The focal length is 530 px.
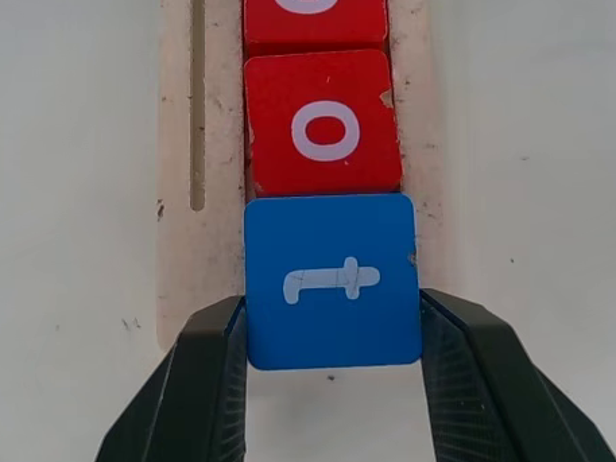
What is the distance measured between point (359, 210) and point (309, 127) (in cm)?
2.2

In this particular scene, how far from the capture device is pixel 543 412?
0.204 ft

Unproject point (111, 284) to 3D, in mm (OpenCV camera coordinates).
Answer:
(-52, 14, 140)

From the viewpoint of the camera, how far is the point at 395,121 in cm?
11.4

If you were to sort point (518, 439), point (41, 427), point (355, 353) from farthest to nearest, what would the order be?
point (41, 427), point (355, 353), point (518, 439)

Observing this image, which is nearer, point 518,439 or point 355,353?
point 518,439

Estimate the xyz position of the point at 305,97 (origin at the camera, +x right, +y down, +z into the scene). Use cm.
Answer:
(-0.1, -2.7, 11.1)

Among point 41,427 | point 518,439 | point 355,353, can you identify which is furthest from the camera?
point 41,427

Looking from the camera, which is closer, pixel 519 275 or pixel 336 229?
pixel 336 229

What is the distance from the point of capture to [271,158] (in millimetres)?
105

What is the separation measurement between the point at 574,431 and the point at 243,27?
10.5 cm

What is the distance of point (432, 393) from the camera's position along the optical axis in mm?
91

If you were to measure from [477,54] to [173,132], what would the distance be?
0.286 feet

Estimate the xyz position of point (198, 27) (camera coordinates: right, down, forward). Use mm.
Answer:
(-25, -47, 126)

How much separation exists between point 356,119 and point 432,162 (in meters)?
0.023

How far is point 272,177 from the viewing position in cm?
10.4

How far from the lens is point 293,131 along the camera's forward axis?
0.108m

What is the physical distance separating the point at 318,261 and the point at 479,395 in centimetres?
3.9

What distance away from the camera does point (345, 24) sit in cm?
12.0

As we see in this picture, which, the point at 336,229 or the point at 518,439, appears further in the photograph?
the point at 336,229

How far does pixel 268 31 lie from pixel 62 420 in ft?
0.354

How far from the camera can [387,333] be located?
94 mm

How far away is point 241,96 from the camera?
122 millimetres
